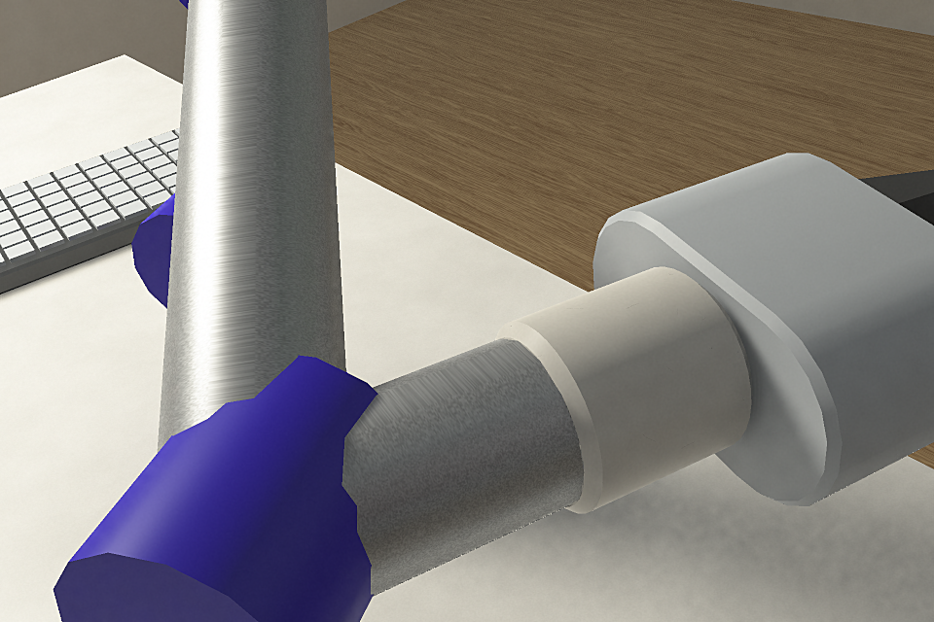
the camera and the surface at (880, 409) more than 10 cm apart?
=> yes
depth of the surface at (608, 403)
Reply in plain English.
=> It's roughly 23 cm from the lens.
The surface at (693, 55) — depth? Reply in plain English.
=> 315 cm or so.
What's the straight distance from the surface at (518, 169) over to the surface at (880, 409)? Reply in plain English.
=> 248 cm
